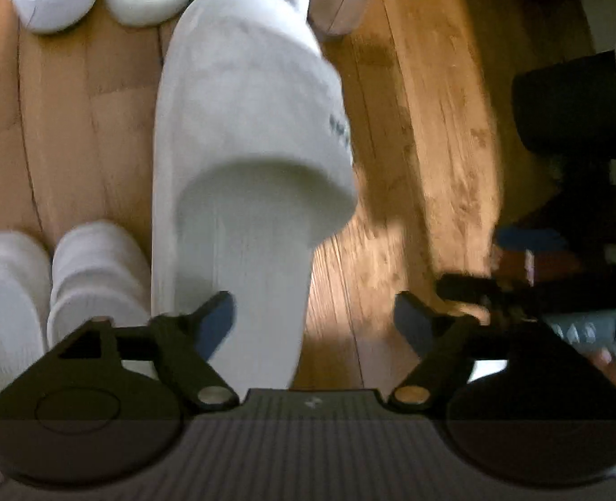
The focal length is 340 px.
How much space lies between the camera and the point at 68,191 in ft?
0.713

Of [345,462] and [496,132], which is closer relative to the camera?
[345,462]

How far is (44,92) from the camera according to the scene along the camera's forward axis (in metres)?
0.187

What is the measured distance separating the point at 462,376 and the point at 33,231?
11.63 inches

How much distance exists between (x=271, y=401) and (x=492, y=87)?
2.123 feet

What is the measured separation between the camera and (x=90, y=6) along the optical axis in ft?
0.588

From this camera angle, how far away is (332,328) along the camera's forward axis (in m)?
0.374

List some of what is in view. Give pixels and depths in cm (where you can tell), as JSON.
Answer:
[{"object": "wooden floor", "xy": [421, 130], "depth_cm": 40.4}, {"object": "white slide sandal", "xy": [236, 175]}]

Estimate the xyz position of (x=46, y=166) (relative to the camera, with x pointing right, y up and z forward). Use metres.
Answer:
(-0.209, 0.063, 0.203)

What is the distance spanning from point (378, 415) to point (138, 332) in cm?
7.0

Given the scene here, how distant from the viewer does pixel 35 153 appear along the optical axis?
0.195 meters

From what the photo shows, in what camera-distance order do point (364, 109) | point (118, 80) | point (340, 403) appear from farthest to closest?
point (364, 109) → point (118, 80) → point (340, 403)

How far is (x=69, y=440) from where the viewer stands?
0.042 meters

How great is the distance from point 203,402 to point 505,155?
66.5 centimetres

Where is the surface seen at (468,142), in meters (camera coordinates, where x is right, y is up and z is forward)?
(0.252, 0.167, 0.468)

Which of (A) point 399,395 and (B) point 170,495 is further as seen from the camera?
(A) point 399,395

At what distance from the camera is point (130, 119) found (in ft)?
0.766

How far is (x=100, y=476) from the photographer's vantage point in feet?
0.121
